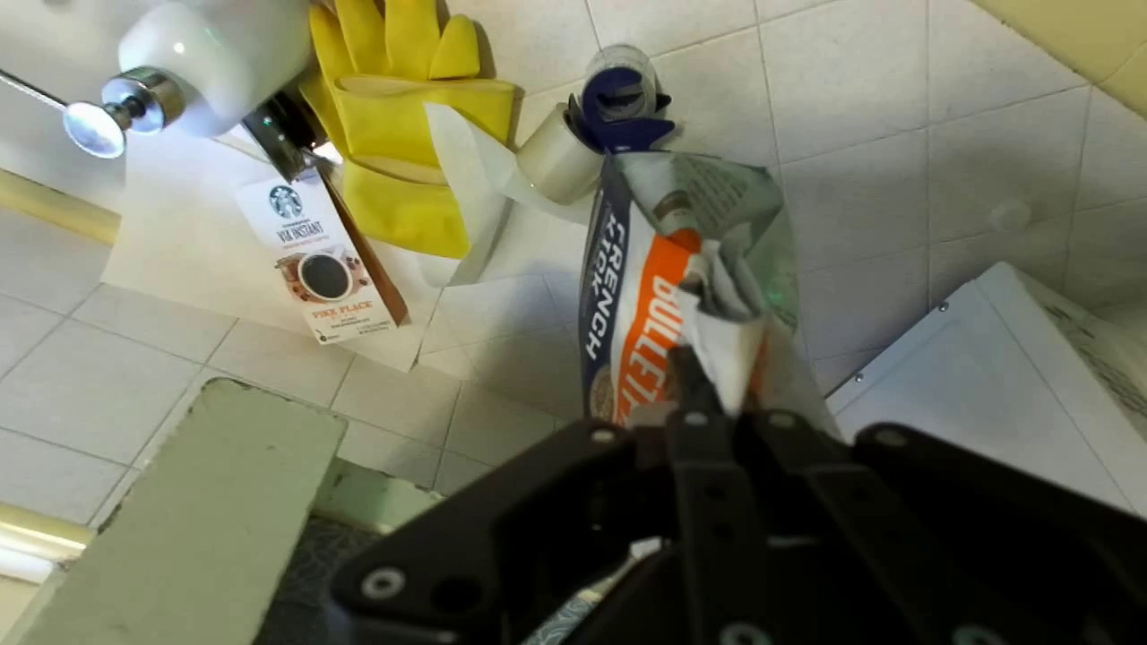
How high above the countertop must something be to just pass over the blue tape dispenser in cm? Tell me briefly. It reaches 5.8 centimetres.
